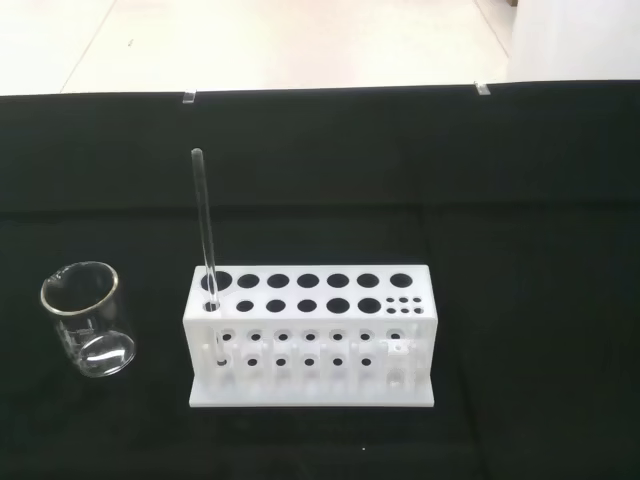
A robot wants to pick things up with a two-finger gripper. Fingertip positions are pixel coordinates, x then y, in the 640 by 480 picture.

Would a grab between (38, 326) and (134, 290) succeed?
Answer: Yes

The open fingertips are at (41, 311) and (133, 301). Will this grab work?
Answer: Yes

